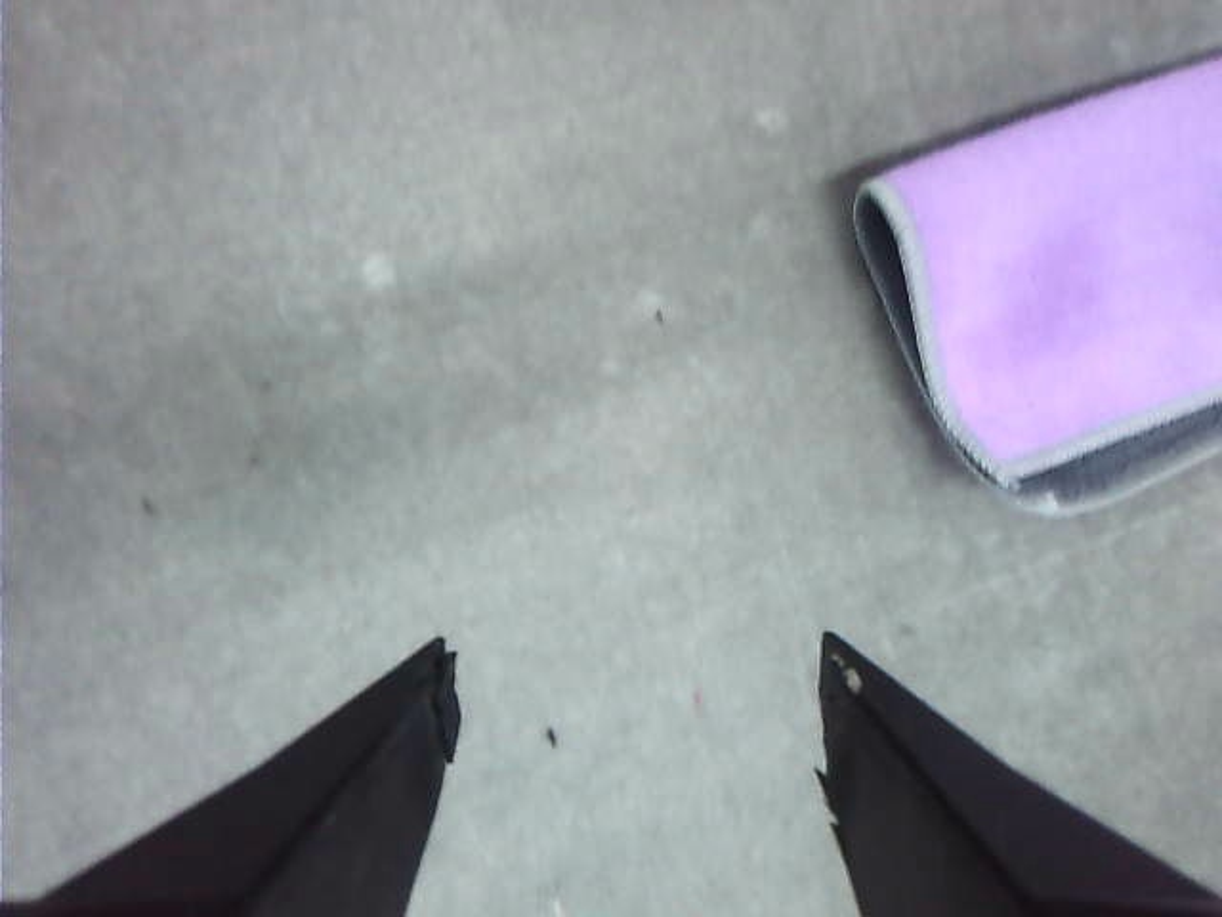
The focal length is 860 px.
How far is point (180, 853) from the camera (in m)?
0.074
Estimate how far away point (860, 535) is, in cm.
27.3
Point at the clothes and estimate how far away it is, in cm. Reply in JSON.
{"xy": [1068, 289], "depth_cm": 27.3}
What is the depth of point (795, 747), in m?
0.266
